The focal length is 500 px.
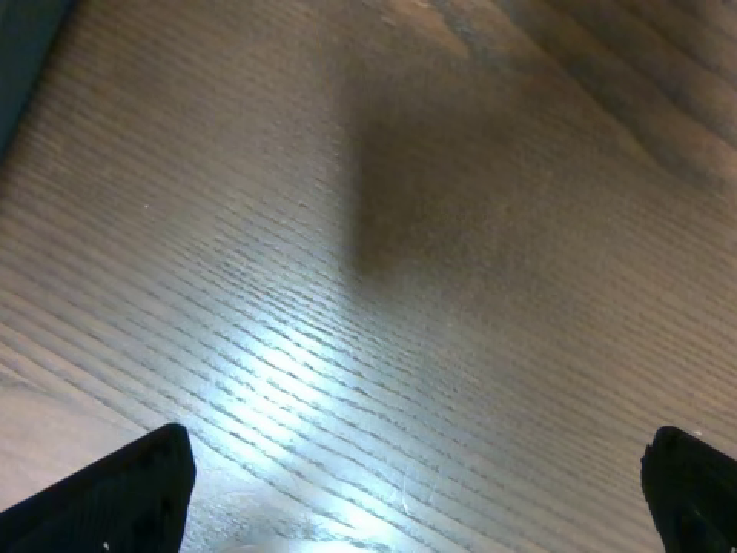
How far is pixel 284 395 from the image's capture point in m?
0.196

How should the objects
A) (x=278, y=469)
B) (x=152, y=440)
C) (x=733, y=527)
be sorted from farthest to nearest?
(x=278, y=469) → (x=152, y=440) → (x=733, y=527)

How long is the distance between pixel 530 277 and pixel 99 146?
165 mm

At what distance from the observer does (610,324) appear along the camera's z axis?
0.183 m

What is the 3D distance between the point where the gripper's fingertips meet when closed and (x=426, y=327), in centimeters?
9.6

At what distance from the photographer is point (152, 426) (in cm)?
20.2

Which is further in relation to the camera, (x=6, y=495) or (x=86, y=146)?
(x=6, y=495)

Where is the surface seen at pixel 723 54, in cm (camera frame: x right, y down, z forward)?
(12.8, -8.0, 16.7)

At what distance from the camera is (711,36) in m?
0.167

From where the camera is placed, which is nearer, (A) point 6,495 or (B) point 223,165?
(B) point 223,165

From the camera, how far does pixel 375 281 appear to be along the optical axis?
0.188m

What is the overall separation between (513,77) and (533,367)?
0.108 m

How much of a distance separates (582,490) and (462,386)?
0.216 feet

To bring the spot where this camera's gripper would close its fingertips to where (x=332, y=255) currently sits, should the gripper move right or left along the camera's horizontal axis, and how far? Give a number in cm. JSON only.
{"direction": "left", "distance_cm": 2.1}

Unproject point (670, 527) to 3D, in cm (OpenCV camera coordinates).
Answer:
(5.3, 4.4, 8.2)

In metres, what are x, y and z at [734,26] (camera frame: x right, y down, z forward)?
(0.131, -0.090, 0.166)

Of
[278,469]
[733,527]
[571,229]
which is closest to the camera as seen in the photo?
[733,527]

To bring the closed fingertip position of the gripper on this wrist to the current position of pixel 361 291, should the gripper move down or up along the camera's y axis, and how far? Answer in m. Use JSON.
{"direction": "up", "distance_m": 0.028}

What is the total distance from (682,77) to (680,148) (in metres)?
0.025

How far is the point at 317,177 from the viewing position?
185 mm

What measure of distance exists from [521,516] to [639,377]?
0.073m

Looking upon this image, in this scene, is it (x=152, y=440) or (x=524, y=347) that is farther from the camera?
(x=524, y=347)

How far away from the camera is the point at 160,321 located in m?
0.196

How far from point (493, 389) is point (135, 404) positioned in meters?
0.139

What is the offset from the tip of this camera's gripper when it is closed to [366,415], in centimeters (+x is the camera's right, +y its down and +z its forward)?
(-0.9, 2.0, 10.0)

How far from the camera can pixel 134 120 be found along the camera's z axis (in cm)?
18.7

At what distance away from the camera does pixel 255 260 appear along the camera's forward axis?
0.190 meters
